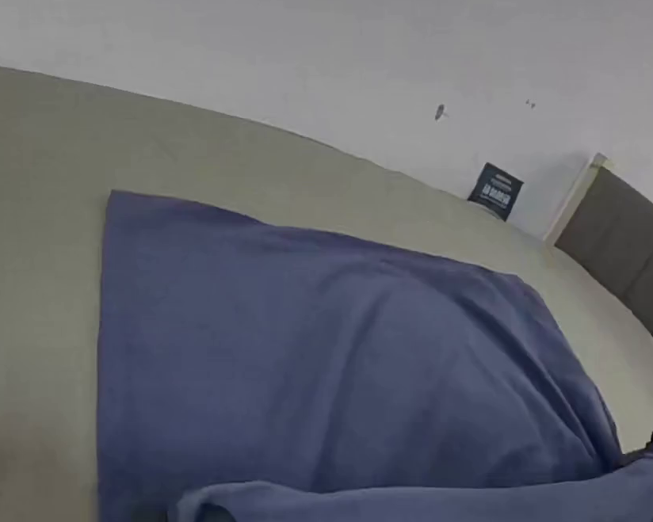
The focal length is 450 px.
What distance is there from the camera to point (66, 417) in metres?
0.198

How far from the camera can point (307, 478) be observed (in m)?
0.250

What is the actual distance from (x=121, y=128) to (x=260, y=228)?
1.008 feet

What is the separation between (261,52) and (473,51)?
0.539 m

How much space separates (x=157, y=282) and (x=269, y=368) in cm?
11.0

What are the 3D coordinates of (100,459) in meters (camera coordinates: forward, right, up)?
(0.190, -0.111, -0.101)

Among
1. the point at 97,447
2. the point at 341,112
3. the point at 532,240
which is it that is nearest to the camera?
the point at 97,447

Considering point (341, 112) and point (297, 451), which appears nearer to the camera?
point (297, 451)

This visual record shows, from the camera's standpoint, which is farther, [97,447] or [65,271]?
[65,271]

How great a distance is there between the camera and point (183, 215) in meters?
0.425

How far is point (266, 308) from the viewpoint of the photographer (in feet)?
1.180

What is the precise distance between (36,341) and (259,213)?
1.059 ft

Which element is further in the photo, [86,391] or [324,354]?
[324,354]

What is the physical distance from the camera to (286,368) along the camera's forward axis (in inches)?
12.44

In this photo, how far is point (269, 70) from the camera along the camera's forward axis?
3.102 ft

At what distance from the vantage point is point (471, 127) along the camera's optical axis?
1.183m

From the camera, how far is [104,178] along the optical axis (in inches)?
17.17

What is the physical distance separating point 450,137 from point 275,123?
1.566ft

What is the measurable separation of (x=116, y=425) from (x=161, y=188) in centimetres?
31.9

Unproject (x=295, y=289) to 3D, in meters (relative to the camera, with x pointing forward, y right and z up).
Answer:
(0.398, -0.027, -0.025)

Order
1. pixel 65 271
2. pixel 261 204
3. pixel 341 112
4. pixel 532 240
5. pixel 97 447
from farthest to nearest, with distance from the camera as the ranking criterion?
1. pixel 532 240
2. pixel 341 112
3. pixel 261 204
4. pixel 65 271
5. pixel 97 447

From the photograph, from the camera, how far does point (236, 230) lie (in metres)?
0.438

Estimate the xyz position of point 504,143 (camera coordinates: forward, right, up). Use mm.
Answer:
(1243, 524, 337)
